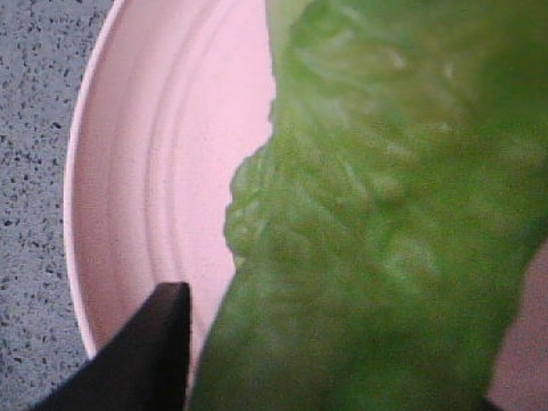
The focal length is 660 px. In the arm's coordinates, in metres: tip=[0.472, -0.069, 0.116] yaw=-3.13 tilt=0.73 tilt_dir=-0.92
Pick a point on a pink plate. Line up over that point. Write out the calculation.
Pink plate: at (175, 94)
Where the gripper would land: (265, 333)
Error right in the image ≈ -0.056 m
Error up in the image ≈ 0.068 m
Image right, in the arm's axes = (cos(yaw), sin(yaw)) = (cos(-3.13), sin(-3.13)) = (-1.000, -0.012)
Image up, in the arm's axes = (-sin(yaw), cos(yaw)) = (0.012, -1.000)
Move = error right · image right + error up · image up = -0.056 · (-1.000, -0.012) + 0.068 · (0.012, -1.000) = (0.057, -0.067) m
New position = tip + move = (0.472, -0.069) + (0.057, -0.067) = (0.529, -0.136) m
Length of the move = √(0.057² + (-0.067)²) = 0.088 m
Lined up before the move (within 0.02 m)? 0.088 ≥ 0.02, so no
